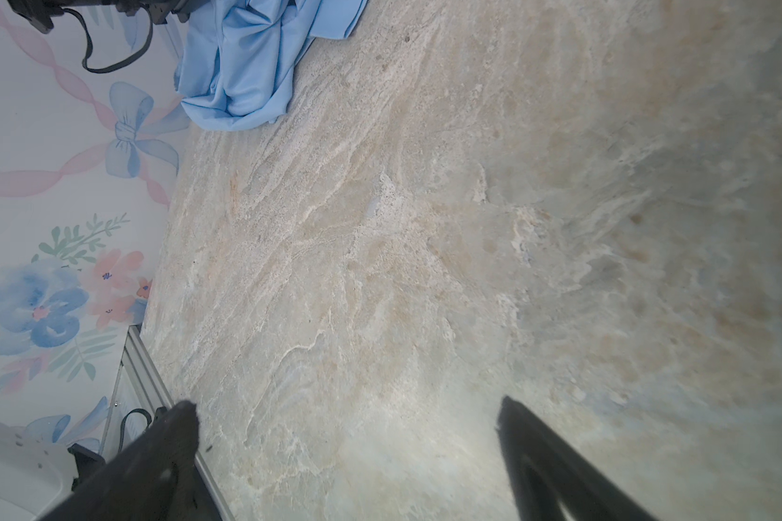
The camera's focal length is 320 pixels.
Is 60 cm more than the distance from the fingertips to the blue cloth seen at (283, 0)? True or false? -> True.
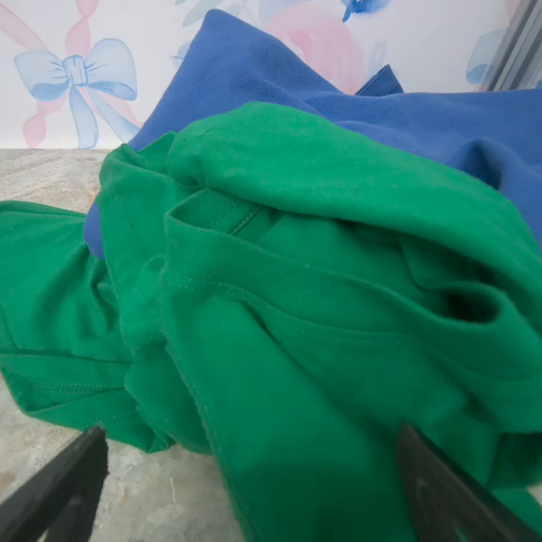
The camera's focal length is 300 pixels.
Is 12 cm more than the distance from the fingertips to the blue cloth seen at (516, 138)? True or false? -> False.
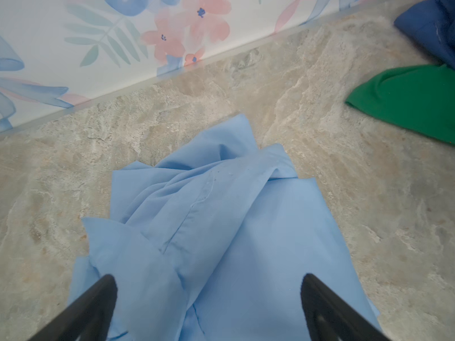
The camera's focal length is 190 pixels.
Is 80 cm more than the distance from the fingertips to the cloth seen at (422, 97)? True or false? -> True.
